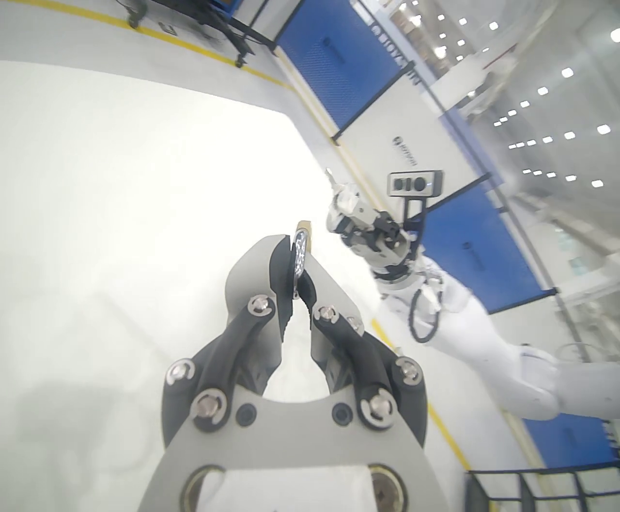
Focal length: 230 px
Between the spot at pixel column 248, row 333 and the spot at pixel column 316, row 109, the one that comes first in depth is the spot at pixel column 248, row 333.
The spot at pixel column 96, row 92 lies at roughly 1 foot from the camera.
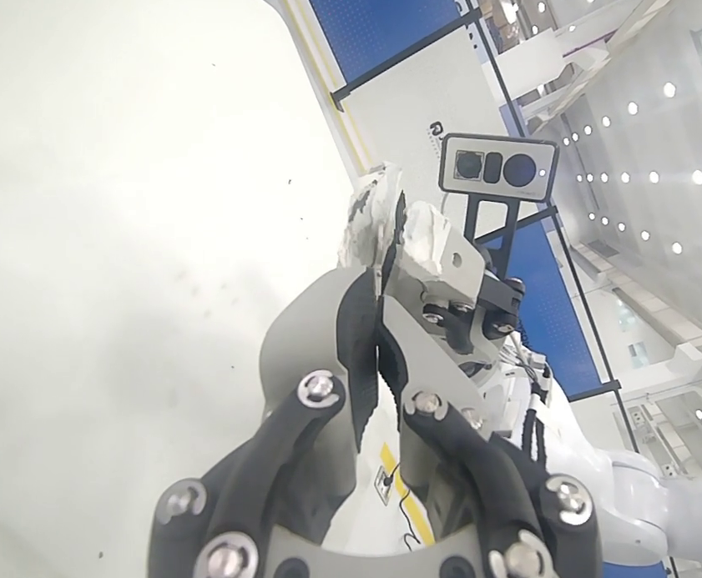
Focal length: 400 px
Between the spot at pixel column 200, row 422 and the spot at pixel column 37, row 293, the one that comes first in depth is the spot at pixel column 37, row 293.
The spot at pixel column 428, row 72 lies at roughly 8 feet from the camera.
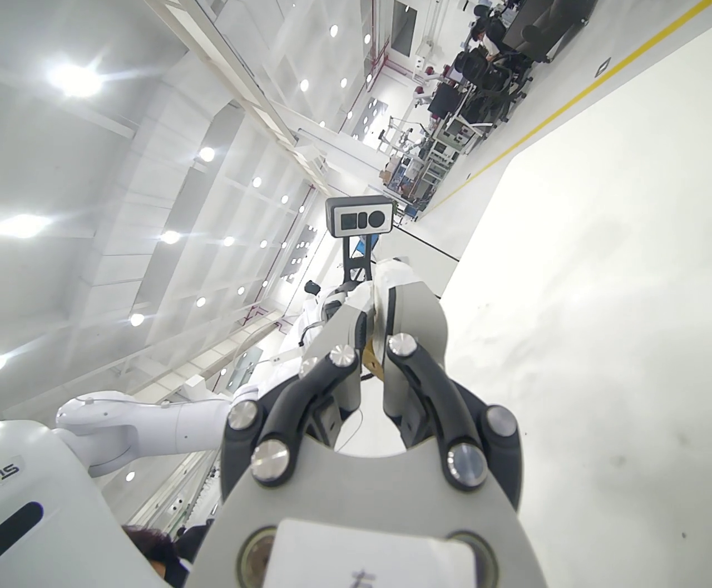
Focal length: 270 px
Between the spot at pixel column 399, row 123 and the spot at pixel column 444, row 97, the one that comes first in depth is the spot at pixel column 444, row 97.
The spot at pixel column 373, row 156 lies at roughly 20 feet from the camera.
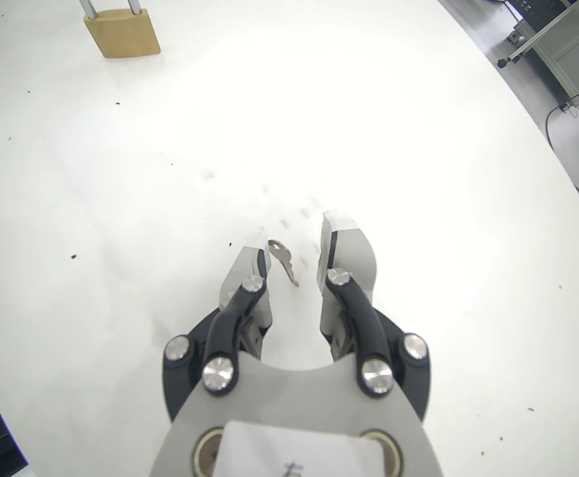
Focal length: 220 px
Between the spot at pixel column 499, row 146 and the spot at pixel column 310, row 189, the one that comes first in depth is the spot at pixel column 310, row 189.
